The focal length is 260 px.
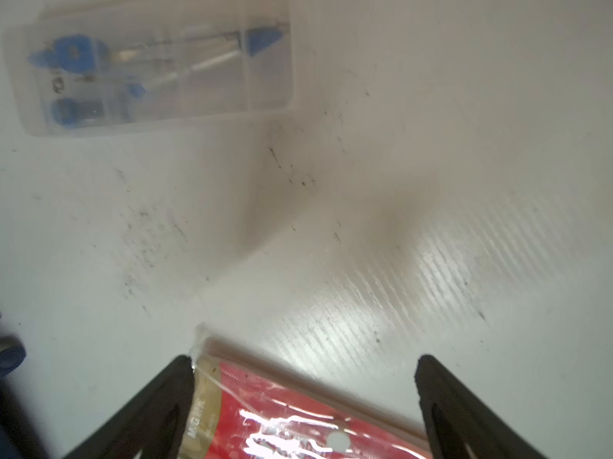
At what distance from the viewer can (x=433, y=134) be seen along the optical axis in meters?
0.103

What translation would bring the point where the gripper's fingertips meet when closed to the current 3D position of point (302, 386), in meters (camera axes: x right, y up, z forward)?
(0.000, -0.030, 0.043)

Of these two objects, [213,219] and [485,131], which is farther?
[213,219]

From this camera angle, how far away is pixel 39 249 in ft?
0.467

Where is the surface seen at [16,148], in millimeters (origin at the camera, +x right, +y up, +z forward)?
(-151, 39, 131)

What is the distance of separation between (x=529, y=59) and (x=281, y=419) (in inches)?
7.43

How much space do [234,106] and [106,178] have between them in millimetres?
76

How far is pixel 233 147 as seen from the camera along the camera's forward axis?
0.378 ft

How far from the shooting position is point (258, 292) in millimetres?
130

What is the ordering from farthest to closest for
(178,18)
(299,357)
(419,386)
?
(299,357) > (178,18) > (419,386)

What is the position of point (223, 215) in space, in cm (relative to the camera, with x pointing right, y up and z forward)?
(-3.9, 0.7, 12.3)

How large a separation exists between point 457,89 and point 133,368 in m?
0.211

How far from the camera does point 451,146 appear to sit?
103mm

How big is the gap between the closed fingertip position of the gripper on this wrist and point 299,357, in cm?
4.1

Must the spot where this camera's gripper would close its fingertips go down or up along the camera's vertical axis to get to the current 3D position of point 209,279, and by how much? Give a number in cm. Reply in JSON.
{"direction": "up", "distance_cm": 2.4}

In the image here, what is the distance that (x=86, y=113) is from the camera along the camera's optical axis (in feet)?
0.398

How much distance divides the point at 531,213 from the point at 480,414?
7.9 cm

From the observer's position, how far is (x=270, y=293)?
0.423 ft

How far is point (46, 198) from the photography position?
0.135 m

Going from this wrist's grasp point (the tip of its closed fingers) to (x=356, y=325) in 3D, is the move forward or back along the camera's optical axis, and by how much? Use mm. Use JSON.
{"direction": "forward", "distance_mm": 30}

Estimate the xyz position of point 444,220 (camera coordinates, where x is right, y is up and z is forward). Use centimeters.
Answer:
(5.8, 0.3, 10.9)

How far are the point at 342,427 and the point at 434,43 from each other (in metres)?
0.171

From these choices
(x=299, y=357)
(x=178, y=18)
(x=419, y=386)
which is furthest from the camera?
(x=299, y=357)

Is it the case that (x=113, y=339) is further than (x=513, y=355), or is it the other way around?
(x=113, y=339)

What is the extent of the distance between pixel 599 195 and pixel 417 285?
73mm

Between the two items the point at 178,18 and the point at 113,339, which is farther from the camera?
the point at 113,339

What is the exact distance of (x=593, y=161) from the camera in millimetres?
96
